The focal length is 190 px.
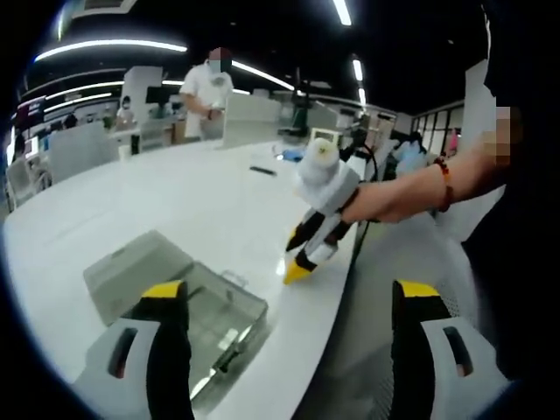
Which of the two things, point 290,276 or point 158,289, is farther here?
point 290,276

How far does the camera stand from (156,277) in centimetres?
19.7

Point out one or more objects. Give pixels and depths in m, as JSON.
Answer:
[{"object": "person", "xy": [209, 96], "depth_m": 1.205}, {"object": "table", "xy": [157, 201], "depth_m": 0.410}, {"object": "fixture", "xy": [214, 319], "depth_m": 0.189}]

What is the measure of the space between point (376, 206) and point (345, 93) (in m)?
5.55

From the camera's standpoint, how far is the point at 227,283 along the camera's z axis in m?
0.20

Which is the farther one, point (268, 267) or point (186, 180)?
point (186, 180)

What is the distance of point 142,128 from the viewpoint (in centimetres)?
202.8

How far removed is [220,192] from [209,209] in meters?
0.10

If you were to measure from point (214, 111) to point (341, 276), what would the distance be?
4.536 feet

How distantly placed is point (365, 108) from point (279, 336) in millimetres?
5757

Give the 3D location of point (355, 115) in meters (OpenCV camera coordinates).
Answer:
(1.970, -2.544, 4.731)

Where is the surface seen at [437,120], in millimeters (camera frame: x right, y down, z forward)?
(3836, -2138, 3254)

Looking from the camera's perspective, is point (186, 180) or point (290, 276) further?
point (186, 180)

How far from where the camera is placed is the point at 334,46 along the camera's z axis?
8.971 feet

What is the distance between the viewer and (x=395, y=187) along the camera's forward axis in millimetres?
192

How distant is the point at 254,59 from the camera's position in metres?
3.68

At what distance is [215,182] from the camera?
0.58 m

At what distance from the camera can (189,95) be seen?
3.580ft
